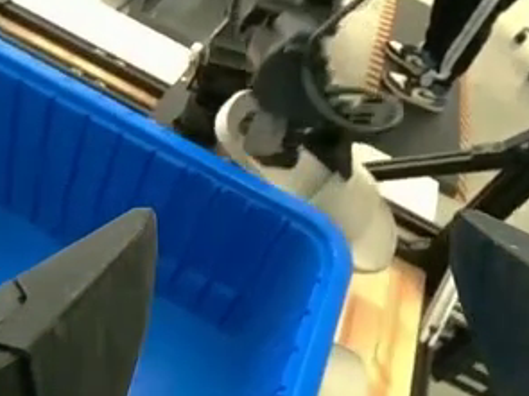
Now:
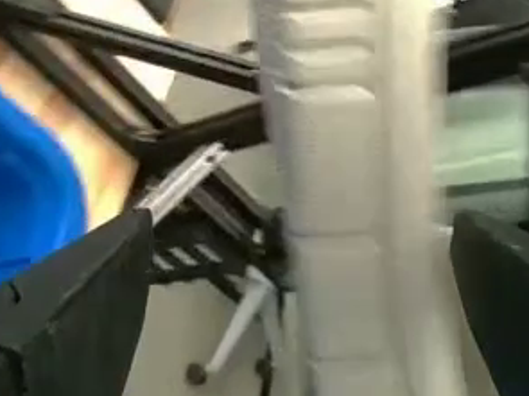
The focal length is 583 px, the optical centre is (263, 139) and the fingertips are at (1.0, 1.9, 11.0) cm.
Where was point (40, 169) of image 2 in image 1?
[311, 228]
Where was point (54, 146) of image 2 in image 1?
[316, 210]
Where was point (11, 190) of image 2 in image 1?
[299, 255]
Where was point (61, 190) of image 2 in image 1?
[326, 243]
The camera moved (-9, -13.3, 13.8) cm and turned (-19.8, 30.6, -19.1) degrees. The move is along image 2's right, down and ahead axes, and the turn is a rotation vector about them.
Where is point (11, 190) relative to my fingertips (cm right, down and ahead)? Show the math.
In image 1: (299, 255)
Lens distortion: small
With the camera's turn undone = (299, 255) rotated by (19.8, -30.6, 19.1) degrees = (-41, 0)
Shift in y = 0 - 190 = -190 px
Pixels from centre = 0 - 139 = -139 px
Depth = (focal length * move down - pixels from centre * move ahead) / shift = (583 * (-13.3) - (-139) * 13.8) / (-190) = (-7753.9 - (-1918.2)) / (-190) = -5835.7 / (-190) = 30.7 cm
Right of the camera = (x - centre x) * depth / focal length = (11 - 263) * 30.7 / 583 = -13.3 cm
Down from the camera = (y - centre y) * depth / focal length = (190 - 139) * 30.7 / 583 = 2.7 cm
From the fingertips = (right, down, depth) - fingertips = (-13.3, 2.7, 30.7) - (1.0, 1.9, 11.0) = (-14.3, 0.8, 19.7) cm
Would closing now pinch that exact spot? no
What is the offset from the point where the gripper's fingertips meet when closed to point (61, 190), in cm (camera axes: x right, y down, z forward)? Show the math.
In image 1: (326, 243)
Lens distortion: small
With the camera's turn undone = (326, 243) rotated by (19.8, -30.6, 19.1) degrees = (-5, -2)
Shift in y = -2 - 190 = -192 px
Pixels from centre = -2 - 139 = -141 px
Depth = (focal length * move down - pixels from centre * move ahead) / shift = (583 * (-13.3) - (-141) * 13.8) / (-192) = (-7753.9 - (-1945.8)) / (-192) = -5808.1 / (-192) = 30.3 cm
Right of the camera = (x - centre x) * depth / focal length = (61 - 263) * 30.3 / 583 = -10.5 cm
Down from the camera = (y - centre y) * depth / focal length = (190 - 139) * 30.3 / 583 = 2.7 cm
From the fingertips = (right, down, depth) - fingertips = (-10.5, 2.7, 30.3) - (1.0, 1.9, 11.0) = (-11.5, 0.8, 19.3) cm
Would closing now pinch that exact spot? no
